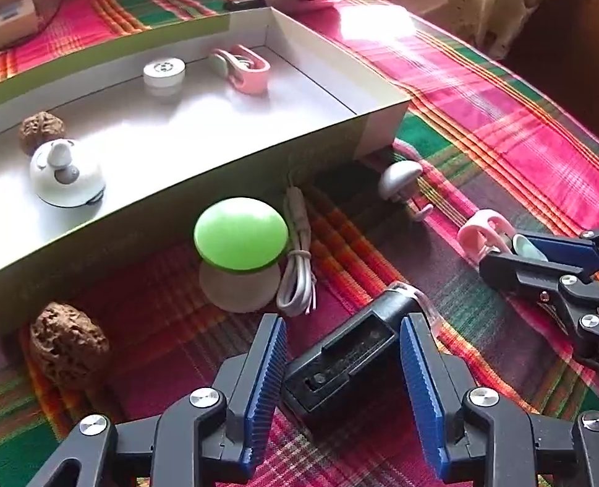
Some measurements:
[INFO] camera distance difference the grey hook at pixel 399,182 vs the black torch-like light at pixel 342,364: 5.8 cm
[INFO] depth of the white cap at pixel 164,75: 20.6 cm
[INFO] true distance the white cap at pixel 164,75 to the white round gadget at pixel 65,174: 9.4 cm
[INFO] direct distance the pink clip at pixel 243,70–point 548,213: 22.2 cm
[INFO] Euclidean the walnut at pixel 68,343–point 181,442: 6.3 cm
